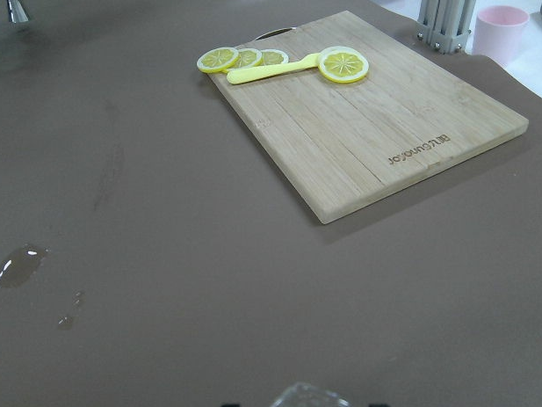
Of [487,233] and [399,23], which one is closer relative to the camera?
[487,233]

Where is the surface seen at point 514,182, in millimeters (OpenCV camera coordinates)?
(224, -19, 375)

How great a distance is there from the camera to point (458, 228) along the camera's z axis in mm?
345

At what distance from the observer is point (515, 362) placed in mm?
269

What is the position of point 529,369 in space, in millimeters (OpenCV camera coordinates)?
(169, 109, 265)

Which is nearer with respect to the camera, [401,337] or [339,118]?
[401,337]

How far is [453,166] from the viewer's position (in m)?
0.395

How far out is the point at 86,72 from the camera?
1.971 feet

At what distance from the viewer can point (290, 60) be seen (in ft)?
1.738

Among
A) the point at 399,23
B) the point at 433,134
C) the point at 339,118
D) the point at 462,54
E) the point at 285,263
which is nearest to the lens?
the point at 285,263

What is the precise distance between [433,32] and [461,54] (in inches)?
1.81

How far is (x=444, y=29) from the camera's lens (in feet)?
1.672

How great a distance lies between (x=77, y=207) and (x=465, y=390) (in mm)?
371

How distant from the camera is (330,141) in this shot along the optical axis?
1.354 feet

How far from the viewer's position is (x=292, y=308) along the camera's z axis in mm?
312

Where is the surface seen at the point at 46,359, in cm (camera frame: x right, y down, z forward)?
(-16.8, 11.6, 30.3)

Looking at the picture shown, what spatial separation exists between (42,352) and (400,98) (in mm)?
416

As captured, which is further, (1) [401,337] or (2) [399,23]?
(2) [399,23]

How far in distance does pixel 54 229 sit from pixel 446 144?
38.7 cm

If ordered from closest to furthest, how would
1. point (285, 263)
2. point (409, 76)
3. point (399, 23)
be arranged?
point (285, 263)
point (409, 76)
point (399, 23)

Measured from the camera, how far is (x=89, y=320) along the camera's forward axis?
32.1 centimetres

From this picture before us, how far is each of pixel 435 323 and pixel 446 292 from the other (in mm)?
29

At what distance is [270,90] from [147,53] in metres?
0.254
